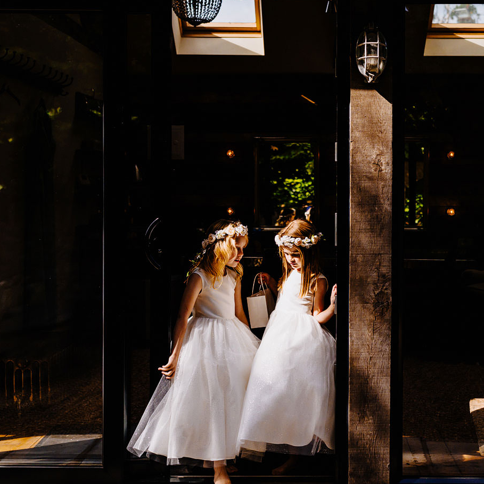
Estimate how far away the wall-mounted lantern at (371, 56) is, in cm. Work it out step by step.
Endpoints: (371, 22), (371, 83)
Actual span ≈ 32.0 cm
Span in the image = 83 - 22 = 61 px
Focal length ≈ 530 px
Depth = focal length * actual span / span in the image = 530 * 32.0 / 61 = 278.0 cm
